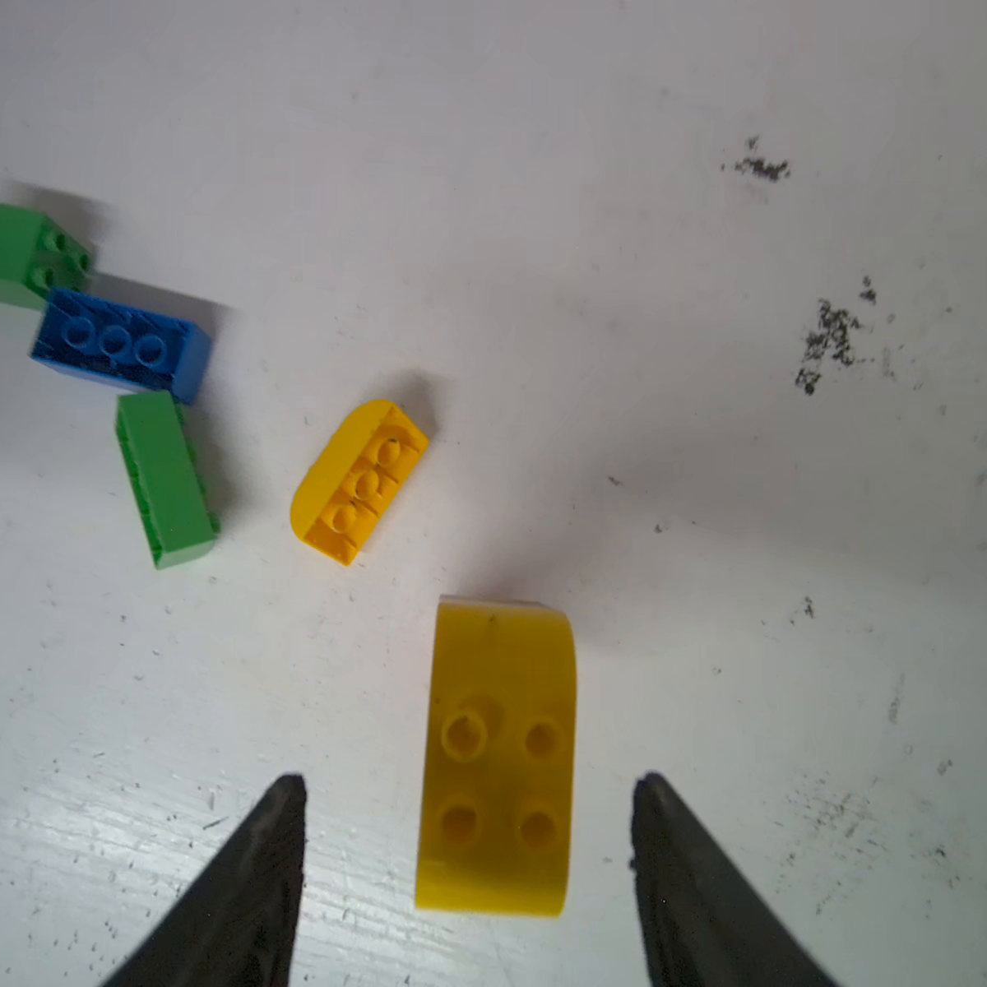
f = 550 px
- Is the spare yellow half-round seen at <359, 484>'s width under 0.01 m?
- Nope
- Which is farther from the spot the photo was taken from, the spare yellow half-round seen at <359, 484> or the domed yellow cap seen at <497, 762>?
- The spare yellow half-round is the farther one.
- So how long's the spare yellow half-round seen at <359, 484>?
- 0.06 m or so.
